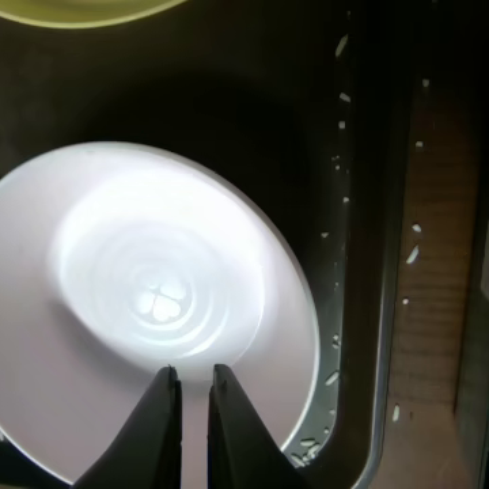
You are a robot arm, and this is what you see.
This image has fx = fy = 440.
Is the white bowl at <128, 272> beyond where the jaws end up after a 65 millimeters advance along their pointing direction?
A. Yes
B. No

A

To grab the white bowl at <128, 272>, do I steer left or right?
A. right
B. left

B

